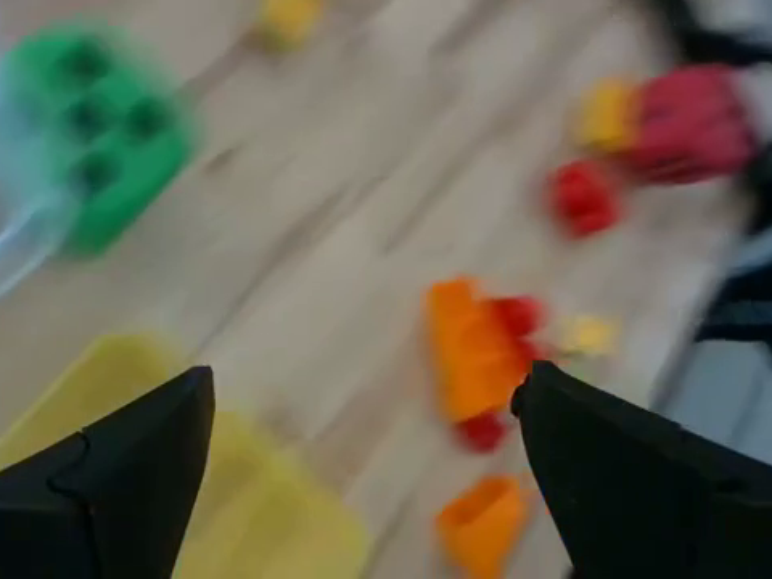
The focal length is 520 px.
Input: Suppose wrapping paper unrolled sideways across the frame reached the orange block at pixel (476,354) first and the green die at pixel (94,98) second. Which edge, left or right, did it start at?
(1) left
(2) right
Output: (2) right
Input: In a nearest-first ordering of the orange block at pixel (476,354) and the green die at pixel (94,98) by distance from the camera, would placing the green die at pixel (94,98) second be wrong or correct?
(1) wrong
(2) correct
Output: (1) wrong
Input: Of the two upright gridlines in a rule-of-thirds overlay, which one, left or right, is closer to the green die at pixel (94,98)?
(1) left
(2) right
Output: (1) left
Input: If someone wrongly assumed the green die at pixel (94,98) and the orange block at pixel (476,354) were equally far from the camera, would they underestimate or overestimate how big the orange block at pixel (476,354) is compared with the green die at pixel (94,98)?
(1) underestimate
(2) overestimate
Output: (1) underestimate
